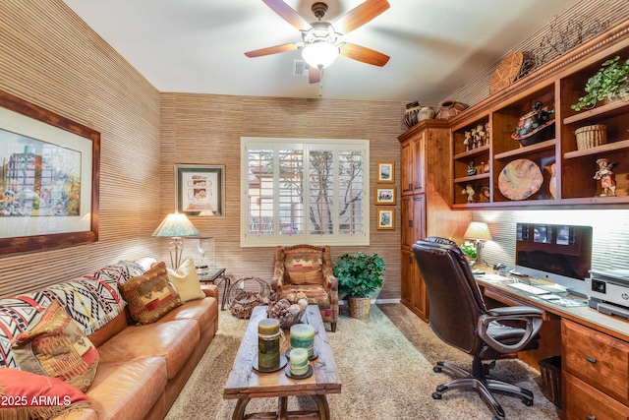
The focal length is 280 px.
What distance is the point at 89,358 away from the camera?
1.53 m

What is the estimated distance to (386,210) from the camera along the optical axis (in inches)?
163

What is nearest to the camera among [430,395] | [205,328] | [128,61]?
[430,395]

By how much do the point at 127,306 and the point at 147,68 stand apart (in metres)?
2.58

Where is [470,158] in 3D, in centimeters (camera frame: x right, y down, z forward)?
(185, -61, 336)

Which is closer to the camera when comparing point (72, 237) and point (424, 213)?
point (72, 237)

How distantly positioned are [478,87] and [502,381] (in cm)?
304

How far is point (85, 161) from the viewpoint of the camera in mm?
2424

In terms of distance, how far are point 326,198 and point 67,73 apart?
293 cm

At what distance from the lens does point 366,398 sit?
2020mm

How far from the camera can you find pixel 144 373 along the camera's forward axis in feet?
5.20

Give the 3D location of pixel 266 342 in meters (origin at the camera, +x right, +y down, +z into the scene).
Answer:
(-0.26, 0.73, 1.55)

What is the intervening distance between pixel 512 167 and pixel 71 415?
3.40 metres

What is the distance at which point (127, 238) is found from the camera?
313 cm

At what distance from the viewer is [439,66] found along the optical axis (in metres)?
3.14

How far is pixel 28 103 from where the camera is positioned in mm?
1872

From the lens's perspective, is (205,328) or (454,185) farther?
(454,185)

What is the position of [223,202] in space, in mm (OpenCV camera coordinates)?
(-1261, -109, 3928)

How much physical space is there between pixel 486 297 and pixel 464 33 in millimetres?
2428

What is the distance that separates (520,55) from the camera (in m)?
2.51

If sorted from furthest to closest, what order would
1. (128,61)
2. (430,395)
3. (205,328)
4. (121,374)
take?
(128,61), (205,328), (430,395), (121,374)

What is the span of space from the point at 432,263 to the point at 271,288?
183 cm

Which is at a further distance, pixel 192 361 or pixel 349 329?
pixel 349 329
